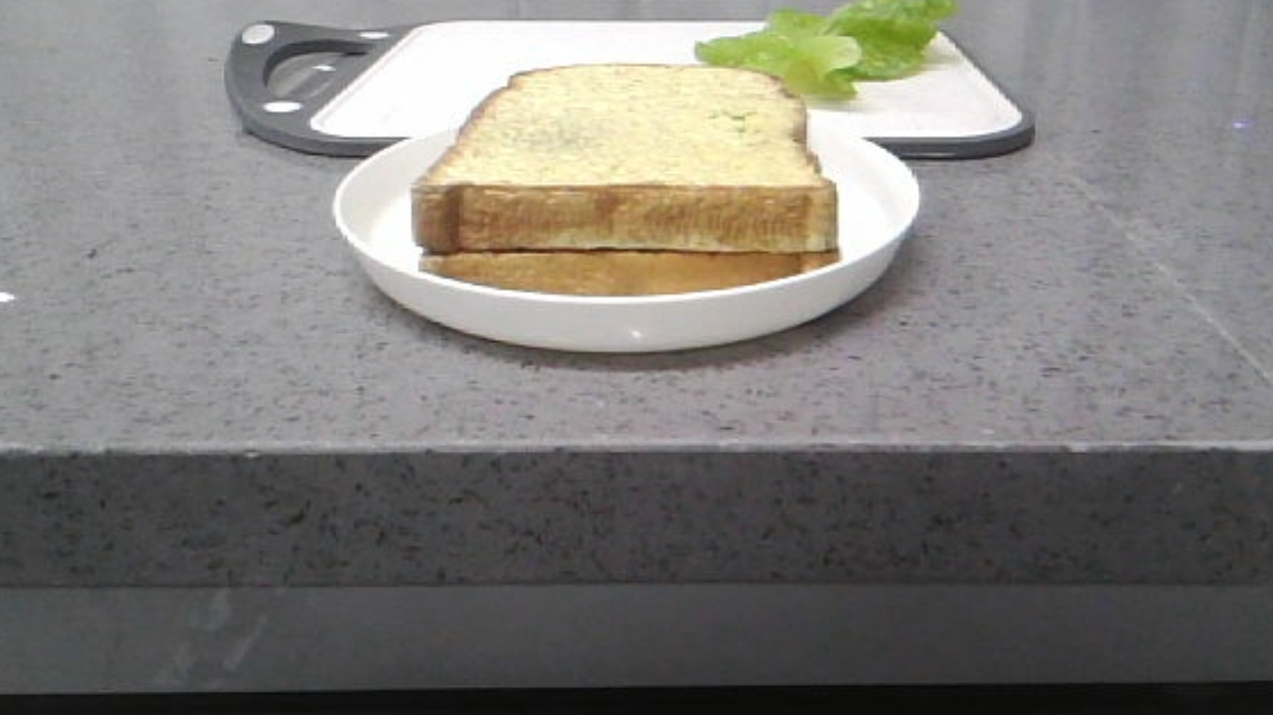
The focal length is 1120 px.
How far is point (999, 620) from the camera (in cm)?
30.5
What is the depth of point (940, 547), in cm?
26.9
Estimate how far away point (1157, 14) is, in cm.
87.7
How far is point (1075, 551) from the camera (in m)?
0.27
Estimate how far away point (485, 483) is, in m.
0.26
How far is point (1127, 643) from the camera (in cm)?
30.7
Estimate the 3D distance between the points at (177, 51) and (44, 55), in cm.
9.8
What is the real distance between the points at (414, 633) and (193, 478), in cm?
7.7
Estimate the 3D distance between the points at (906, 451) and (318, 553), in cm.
14.1
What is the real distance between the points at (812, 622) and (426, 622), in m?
0.10
